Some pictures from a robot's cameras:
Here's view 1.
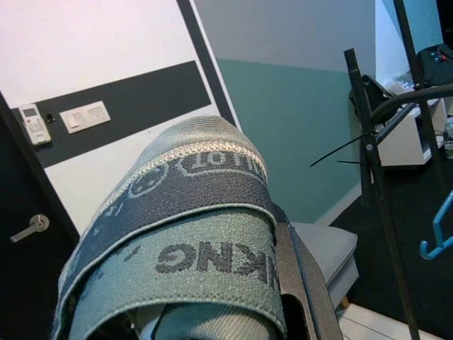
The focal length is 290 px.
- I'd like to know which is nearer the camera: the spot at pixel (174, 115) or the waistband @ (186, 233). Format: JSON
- {"answer": "waistband @ (186, 233)"}
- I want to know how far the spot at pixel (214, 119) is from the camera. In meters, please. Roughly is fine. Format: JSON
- {"answer_m": 0.11}
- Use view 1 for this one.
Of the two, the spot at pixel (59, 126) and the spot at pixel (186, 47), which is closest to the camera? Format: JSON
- {"answer": "spot at pixel (59, 126)"}
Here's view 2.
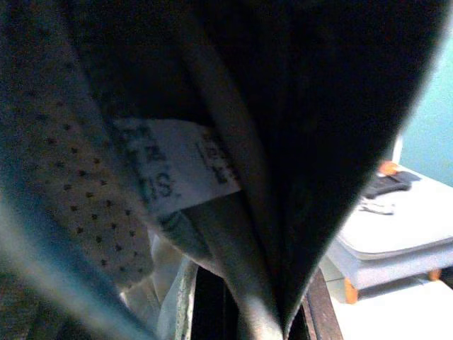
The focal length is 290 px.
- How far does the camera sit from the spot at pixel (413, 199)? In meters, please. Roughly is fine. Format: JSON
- {"answer_m": 0.92}
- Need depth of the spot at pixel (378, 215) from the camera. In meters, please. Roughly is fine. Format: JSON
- {"answer_m": 0.87}
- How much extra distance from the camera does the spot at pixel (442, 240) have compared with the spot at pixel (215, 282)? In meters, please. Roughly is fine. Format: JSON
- {"answer_m": 0.74}
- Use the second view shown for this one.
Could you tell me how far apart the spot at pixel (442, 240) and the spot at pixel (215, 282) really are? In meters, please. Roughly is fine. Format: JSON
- {"answer_m": 0.97}
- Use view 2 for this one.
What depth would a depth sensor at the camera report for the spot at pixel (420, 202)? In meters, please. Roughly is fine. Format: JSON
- {"answer_m": 0.90}
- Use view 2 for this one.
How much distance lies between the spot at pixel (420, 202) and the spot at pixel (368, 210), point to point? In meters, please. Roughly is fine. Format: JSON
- {"answer_m": 0.17}
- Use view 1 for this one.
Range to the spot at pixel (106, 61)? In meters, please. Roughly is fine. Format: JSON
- {"answer_m": 1.01}
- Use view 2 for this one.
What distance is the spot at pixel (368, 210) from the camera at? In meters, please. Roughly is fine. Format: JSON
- {"answer_m": 0.89}
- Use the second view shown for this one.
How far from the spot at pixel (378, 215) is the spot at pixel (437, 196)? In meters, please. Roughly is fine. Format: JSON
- {"answer_m": 0.24}
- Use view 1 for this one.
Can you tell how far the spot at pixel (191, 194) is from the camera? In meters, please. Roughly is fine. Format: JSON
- {"answer_m": 0.07}
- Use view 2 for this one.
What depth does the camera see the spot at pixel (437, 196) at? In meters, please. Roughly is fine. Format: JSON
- {"answer_m": 0.93}
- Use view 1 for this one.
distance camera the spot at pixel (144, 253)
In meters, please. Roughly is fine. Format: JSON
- {"answer_m": 0.07}
